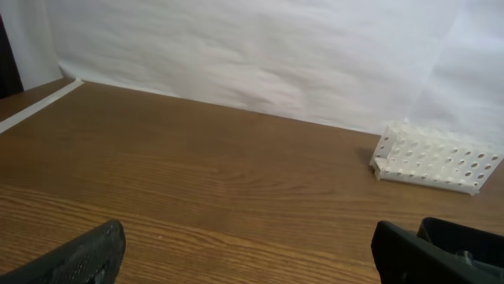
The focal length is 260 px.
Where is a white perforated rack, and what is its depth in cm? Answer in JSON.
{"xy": [435, 158], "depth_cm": 42.8}
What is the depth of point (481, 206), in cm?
42.3
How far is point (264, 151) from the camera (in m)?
0.481
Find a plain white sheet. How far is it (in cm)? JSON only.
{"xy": [320, 61], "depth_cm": 55.6}
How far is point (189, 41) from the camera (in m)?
0.570
